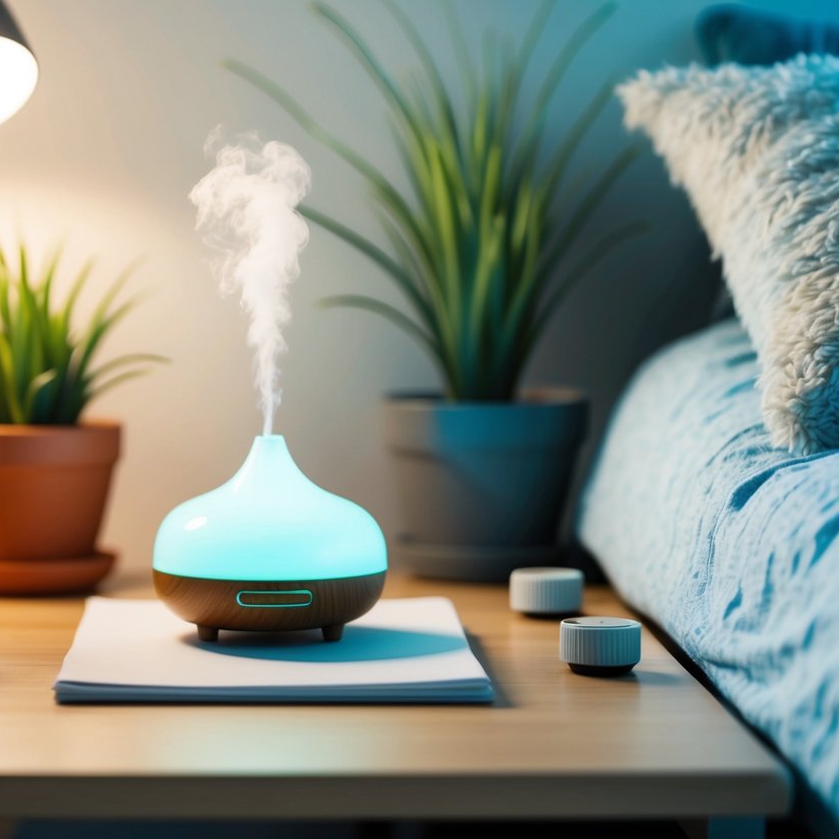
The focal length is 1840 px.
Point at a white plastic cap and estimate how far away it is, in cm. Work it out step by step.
Pixel: (600, 642)
Opposite edges: (558, 641), (638, 642)
Size in the image = sqrt((638 - 558)**2 + (642 - 641)**2) = 80 px
Actual size ~ 4.2 cm
Depth = focal length * actual size / size in the image = 1840 * 4.2 / 80 = 96.6 cm
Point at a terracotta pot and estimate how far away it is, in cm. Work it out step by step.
Pixel: (31, 503)
Opposite edges: (14, 427), (50, 591)
Size in the image = sqrt((50 - 14)**2 + (591 - 427)**2) = 168 px
Actual size ~ 10.8 cm
Depth = focal length * actual size / size in the image = 1840 * 10.8 / 168 = 118.3 cm
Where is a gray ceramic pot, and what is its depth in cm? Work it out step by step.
Pixel: (482, 481)
Opposite edges: (399, 557), (575, 392)
Size in the image = sqrt((575 - 399)**2 + (557 - 392)**2) = 241 px
Actual size ~ 16.1 cm
Depth = focal length * actual size / size in the image = 1840 * 16.1 / 241 = 122.9 cm
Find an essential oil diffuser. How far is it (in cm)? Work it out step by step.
Pixel: (269, 552)
Opposite edges: (154, 552), (387, 555)
Size in the image = sqrt((387 - 154)**2 + (555 - 552)**2) = 233 px
Actual size ~ 12.2 cm
Depth = focal length * actual size / size in the image = 1840 * 12.2 / 233 = 96.3 cm
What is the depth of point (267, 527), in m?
0.958
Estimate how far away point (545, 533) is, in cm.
124.9
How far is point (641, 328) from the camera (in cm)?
137.7
